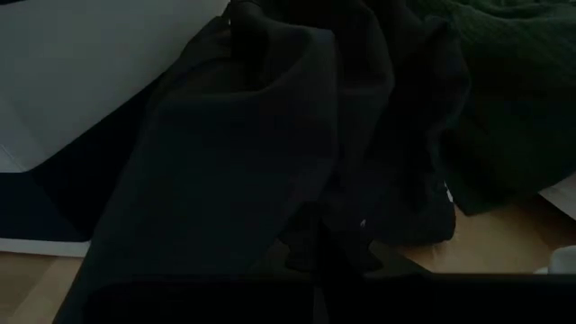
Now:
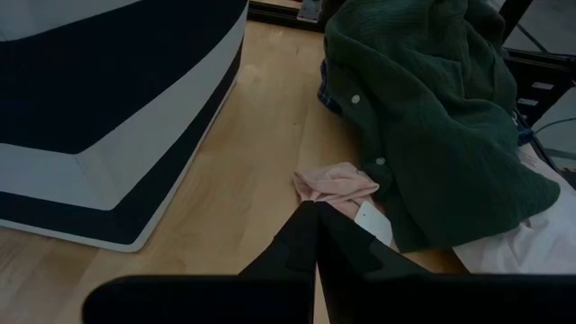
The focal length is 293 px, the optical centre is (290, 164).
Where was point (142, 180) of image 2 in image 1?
[88, 135]
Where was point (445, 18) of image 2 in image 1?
out of view
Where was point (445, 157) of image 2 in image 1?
[503, 66]
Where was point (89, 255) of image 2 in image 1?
[38, 266]
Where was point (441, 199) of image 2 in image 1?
[510, 123]
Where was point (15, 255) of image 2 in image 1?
out of view
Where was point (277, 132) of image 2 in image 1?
hidden
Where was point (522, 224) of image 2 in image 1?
out of view
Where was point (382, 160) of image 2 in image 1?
hidden
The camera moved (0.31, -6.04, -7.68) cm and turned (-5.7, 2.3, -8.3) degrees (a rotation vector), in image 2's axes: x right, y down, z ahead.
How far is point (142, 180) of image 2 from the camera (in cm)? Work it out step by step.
Match in image 1: (88, 135)
Lens distortion: small
With the camera's turn undone = (88, 135) rotated by (5.7, -2.3, 8.3) degrees = (75, 73)
Shift in y = 73 - 180 = -107 px
Pixels from centre = 73 - 164 = -91 px
Depth = (focal length * move down - pixels from centre * move ahead) / shift = (293 * (-6.04) - (-91) * (-7.68)) / (-107) = (-1769.72 - 698.88) / (-107) = -2468.6 / (-107) = 23.1 cm
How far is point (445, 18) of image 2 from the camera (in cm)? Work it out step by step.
Match in image 1: out of view, so can't triangulate
Estimated depth: about 35.1 cm
